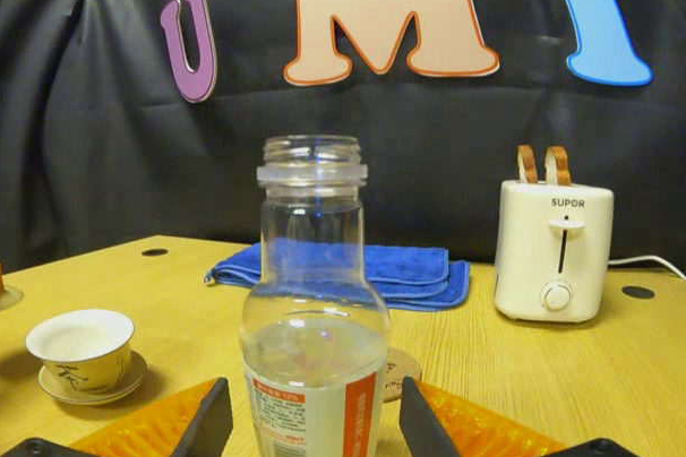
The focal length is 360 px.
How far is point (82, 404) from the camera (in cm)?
17.5
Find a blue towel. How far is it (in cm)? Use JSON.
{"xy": [392, 270], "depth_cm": 43.6}
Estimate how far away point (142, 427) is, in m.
0.095
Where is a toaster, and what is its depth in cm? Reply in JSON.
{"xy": [552, 248], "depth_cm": 28.7}
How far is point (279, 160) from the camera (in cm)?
10.8
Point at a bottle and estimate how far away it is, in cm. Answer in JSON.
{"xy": [313, 344], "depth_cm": 10.1}
